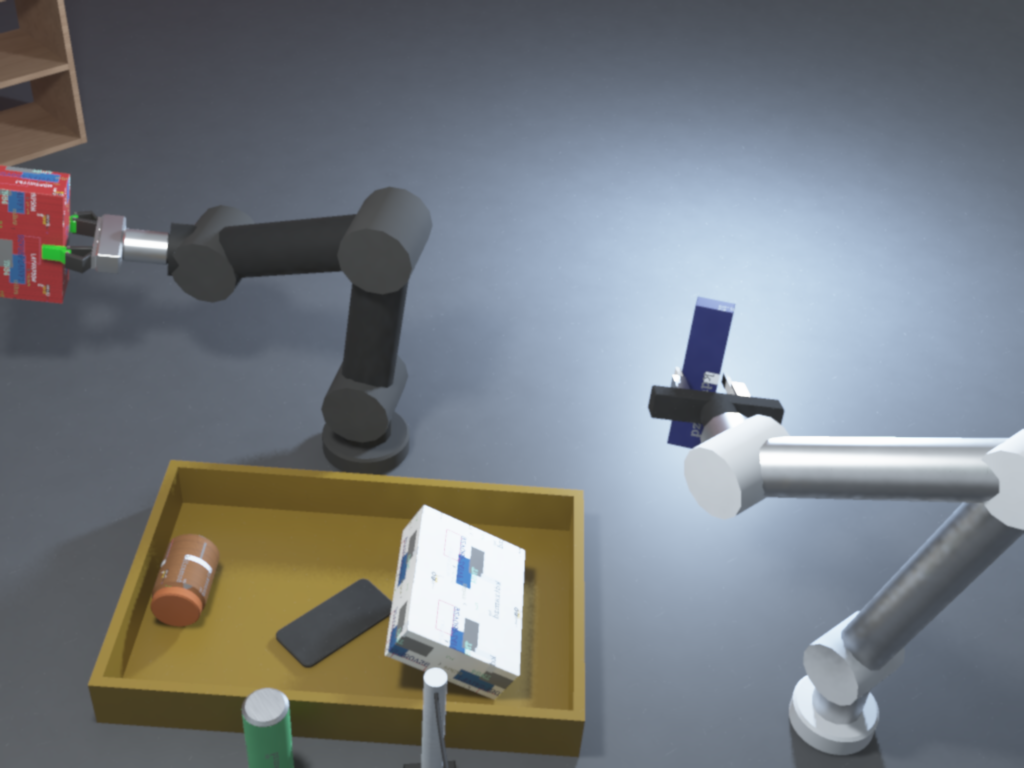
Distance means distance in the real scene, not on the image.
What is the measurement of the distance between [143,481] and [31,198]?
442 millimetres

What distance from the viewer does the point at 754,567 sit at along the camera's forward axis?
1.839 metres

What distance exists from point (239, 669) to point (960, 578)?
89.6cm

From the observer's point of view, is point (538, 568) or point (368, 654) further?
point (538, 568)

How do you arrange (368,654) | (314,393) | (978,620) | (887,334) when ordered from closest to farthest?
(368,654) → (978,620) → (314,393) → (887,334)

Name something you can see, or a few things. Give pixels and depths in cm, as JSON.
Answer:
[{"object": "jar", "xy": [184, 580], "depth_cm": 165.8}, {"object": "can", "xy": [267, 729], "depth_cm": 142.9}]

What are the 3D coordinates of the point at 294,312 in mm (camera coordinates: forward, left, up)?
(2247, 387, 127)

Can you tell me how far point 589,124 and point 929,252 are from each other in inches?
31.84

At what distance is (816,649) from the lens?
60.50 inches

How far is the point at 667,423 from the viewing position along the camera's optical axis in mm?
2076

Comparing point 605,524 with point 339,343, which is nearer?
point 605,524

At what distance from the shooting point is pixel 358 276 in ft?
5.613

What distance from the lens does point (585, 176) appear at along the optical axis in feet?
8.807

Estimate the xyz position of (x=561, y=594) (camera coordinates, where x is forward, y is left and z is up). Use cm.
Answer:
(177.2, -6.9, -29.5)

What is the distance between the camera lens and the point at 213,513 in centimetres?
185.0

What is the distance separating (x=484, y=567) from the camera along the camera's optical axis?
66.64 inches

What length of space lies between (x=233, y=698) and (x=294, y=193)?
50.81 inches

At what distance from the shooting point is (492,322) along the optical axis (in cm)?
226.1
